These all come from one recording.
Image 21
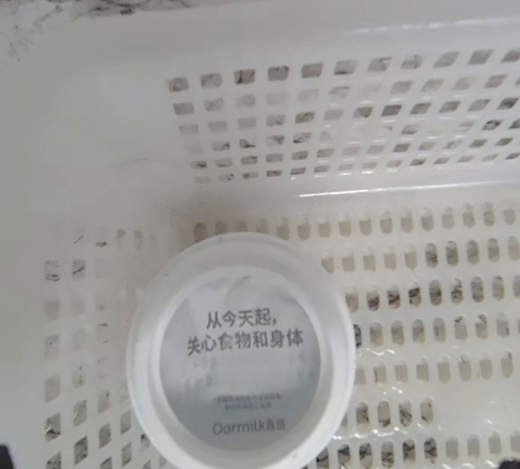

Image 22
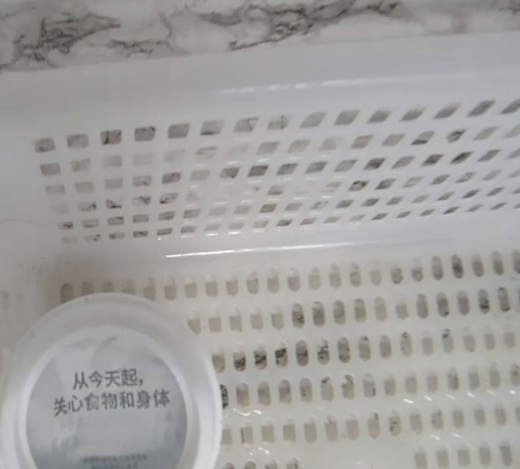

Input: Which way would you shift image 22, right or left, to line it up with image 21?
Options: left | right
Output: right
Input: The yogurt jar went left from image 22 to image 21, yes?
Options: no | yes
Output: no
